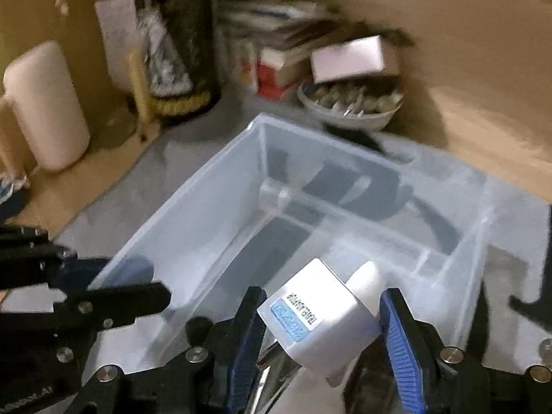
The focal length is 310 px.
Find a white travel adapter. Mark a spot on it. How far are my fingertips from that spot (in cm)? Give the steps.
Where the fingertips would meet: at (324, 307), depth ≈ 12.9 cm
White travel adapter: at (317, 318), depth ≈ 9.4 cm
Forward = object depth - fingertip depth = 9.4 - 12.9 = -3.5 cm
Right of the fingertips ≈ -0.2 cm
Down from the fingertips ≈ -0.6 cm
Total distance = √(forward² + right² + down²) = √((-3.5)² + (-0.2)² + (-0.6)²) = 3.6 cm
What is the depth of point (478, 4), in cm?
21.7
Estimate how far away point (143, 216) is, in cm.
23.2
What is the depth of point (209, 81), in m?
0.265
